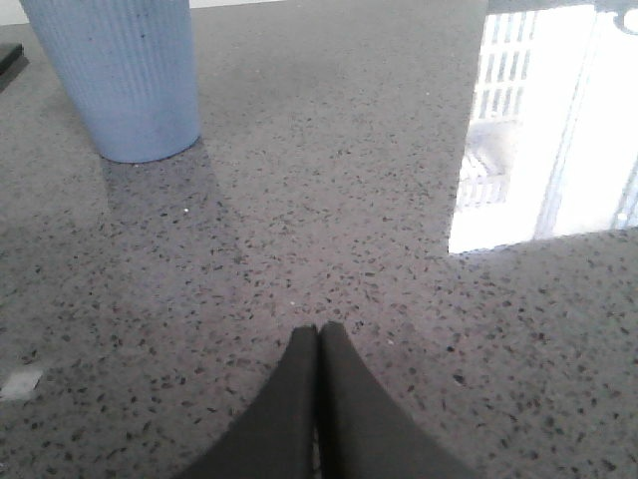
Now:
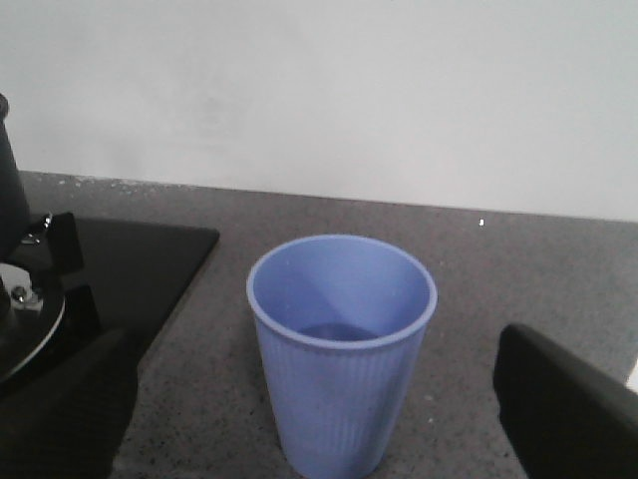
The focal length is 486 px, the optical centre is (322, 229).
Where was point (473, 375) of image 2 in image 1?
[283, 87]
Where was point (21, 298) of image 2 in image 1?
out of view
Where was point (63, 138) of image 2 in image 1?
out of view
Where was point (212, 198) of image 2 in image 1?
[14, 29]
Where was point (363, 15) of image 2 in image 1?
out of view
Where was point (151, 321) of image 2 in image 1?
out of view
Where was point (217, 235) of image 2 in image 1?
[20, 47]
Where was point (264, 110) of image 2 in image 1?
out of view
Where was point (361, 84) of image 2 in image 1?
out of view
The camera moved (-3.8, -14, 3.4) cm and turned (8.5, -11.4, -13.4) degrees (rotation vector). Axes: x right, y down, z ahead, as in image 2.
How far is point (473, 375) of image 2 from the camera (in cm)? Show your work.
Same point in image 1: (283, 87)
Lens distortion: small
Without the rotation = (283, 87) rotated by (-8.5, 11.4, 13.4) degrees = (404, 167)
Disparity in y = 167 − 375 = -208 px
Pixels from centre = 167 − 229 = -62 px
Depth = (focal length × move down − pixels from centre × move ahead) / disparity = (486 × (-14) − (-62) × 3.4) / (-208) = (-6804 − (-210.8)) / (-208) = -6593.2 / (-208) = 31.7 cm
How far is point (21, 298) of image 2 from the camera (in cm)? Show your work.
Same point in image 1: out of view, so can't triangulate
Depth ≈ 34.5 cm
